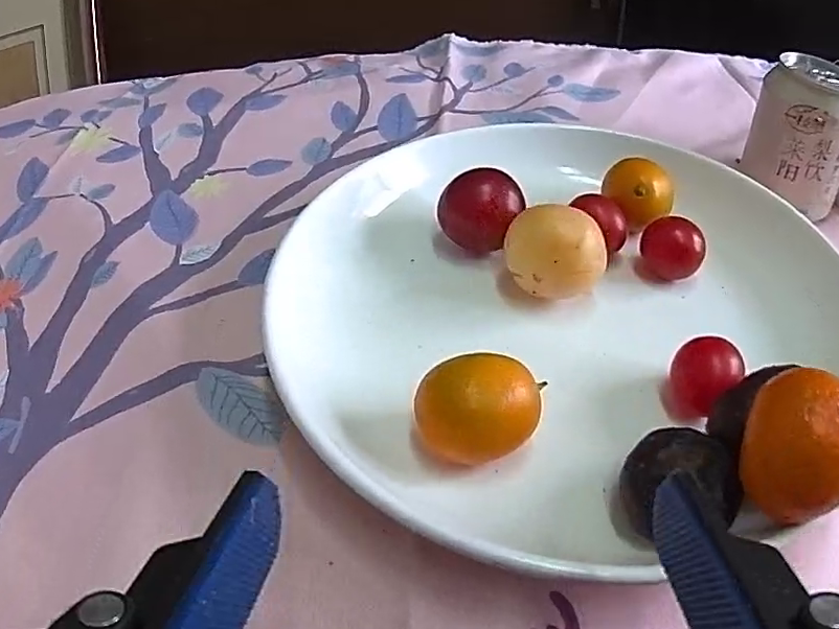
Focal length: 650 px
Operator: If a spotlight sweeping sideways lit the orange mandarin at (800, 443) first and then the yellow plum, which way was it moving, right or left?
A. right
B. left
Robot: B. left
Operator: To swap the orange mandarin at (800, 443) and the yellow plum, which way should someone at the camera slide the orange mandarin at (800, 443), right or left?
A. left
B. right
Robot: A. left
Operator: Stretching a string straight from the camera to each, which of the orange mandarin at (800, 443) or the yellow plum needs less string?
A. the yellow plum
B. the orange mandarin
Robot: B. the orange mandarin
